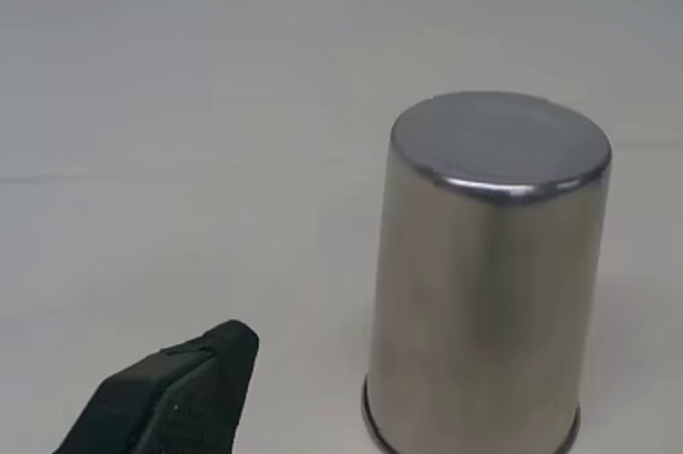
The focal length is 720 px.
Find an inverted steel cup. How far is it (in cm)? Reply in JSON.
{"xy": [486, 296], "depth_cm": 16.7}
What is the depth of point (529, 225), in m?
0.159
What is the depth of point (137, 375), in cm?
7.9
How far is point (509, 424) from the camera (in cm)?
18.6
